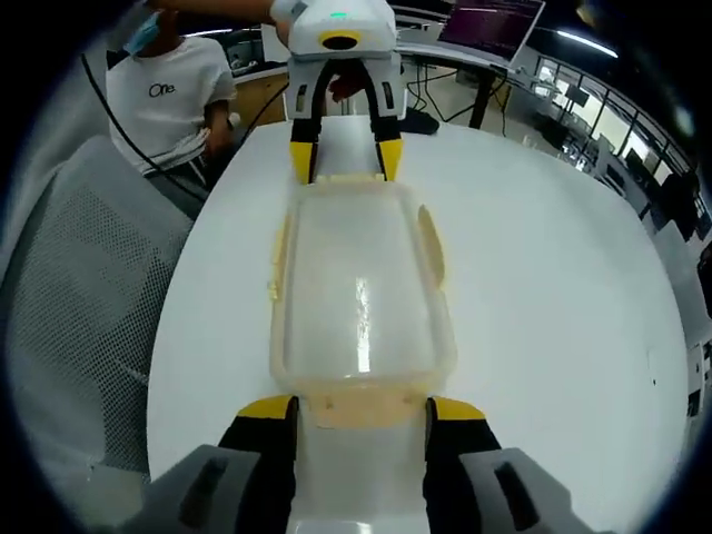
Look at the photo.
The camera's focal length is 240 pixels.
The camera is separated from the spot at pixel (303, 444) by 110 mm.
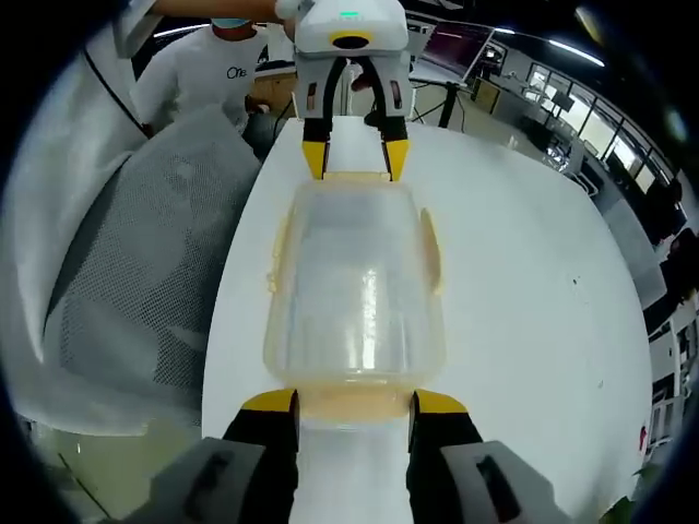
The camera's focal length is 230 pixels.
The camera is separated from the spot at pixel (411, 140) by 445 mm.
